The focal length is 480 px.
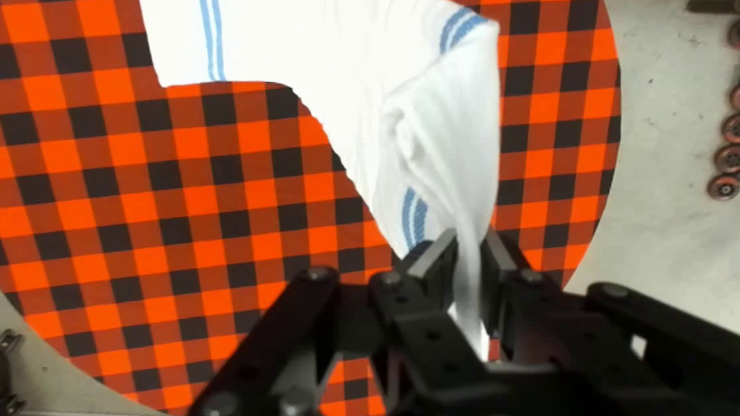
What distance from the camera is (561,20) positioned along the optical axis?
63.0 cm

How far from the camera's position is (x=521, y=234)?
2.431 feet

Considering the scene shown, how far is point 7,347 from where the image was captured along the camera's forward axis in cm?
161.3

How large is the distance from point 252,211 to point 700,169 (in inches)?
63.97

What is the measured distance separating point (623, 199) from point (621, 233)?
0.133 meters

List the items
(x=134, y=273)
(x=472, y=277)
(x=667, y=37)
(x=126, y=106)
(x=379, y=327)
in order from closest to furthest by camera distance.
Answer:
1. (x=379, y=327)
2. (x=472, y=277)
3. (x=126, y=106)
4. (x=134, y=273)
5. (x=667, y=37)

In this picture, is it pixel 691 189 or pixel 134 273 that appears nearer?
pixel 134 273

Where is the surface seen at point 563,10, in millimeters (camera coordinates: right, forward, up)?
(251, 627, 257)

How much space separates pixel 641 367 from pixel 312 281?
73mm

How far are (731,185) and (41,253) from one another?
198.2 cm

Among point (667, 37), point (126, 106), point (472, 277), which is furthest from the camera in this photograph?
point (667, 37)

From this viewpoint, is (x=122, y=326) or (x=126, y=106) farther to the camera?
(x=122, y=326)

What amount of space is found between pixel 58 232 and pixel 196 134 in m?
0.239

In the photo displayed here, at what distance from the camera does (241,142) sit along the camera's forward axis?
644mm

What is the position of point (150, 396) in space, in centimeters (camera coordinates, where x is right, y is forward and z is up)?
(-35.2, 78.0, -30.3)

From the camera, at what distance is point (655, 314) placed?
0.114m

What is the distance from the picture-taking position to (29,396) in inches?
67.76

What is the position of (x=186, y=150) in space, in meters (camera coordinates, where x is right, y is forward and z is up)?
(-0.243, 0.640, 0.077)

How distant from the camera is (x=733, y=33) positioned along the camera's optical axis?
1.479m

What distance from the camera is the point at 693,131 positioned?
159.6 cm

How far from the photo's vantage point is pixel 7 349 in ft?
5.318

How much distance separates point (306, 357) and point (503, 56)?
616 mm

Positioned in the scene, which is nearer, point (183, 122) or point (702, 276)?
point (183, 122)
